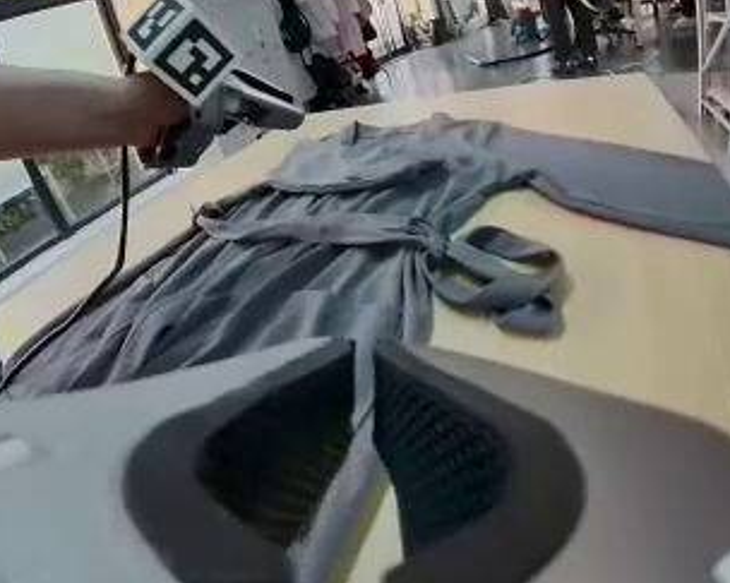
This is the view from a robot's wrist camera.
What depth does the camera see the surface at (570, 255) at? 30.4 cm.
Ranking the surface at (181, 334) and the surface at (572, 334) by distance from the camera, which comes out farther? The surface at (181, 334).
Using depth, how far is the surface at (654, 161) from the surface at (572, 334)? 28.1 cm.
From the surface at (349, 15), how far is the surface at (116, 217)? 279.5 cm.
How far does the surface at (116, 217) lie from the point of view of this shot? 206.7 cm.
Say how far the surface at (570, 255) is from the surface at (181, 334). 37.2 cm.
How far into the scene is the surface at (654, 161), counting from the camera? 34.8 cm.
